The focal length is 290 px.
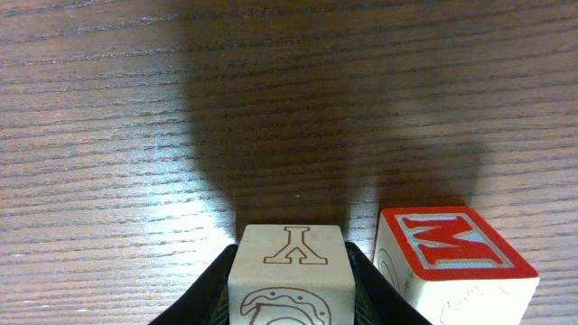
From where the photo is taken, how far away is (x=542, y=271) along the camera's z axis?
0.109 metres

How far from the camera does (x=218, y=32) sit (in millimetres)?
73

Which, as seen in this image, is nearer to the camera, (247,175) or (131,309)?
(247,175)

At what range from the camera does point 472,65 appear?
0.077m

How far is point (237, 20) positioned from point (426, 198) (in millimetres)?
77

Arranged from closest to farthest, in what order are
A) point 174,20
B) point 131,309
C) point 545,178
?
point 174,20 → point 545,178 → point 131,309

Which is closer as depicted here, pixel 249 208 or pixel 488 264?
pixel 488 264

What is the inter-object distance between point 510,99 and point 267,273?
8.2cm

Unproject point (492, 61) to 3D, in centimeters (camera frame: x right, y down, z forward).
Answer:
(5.4, -2.6, 7.7)

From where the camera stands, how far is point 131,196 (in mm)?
92

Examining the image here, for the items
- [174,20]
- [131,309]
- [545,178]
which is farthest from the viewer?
[131,309]

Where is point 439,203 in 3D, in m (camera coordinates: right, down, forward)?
(0.050, 0.014, 0.095)

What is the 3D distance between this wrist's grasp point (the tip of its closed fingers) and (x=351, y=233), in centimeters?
2.5

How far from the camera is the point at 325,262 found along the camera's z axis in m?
0.078

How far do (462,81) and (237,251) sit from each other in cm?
7.8

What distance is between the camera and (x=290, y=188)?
0.092m

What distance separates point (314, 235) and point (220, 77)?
53 millimetres

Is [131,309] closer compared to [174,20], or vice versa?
[174,20]

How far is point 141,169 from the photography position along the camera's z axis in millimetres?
88

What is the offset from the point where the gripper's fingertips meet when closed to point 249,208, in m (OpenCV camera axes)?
(-0.012, -0.019, 0.000)

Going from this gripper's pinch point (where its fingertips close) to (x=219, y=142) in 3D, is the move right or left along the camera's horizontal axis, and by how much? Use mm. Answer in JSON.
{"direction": "left", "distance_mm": 19}

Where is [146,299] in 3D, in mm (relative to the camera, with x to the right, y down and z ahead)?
(-54, 53, 112)

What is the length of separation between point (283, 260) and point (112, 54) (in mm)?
70

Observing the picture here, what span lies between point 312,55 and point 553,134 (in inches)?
2.96

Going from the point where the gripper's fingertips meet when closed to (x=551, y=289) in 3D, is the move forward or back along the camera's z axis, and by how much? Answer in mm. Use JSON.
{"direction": "forward", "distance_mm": 19}

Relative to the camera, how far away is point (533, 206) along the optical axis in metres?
0.097

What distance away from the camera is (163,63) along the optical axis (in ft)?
0.248
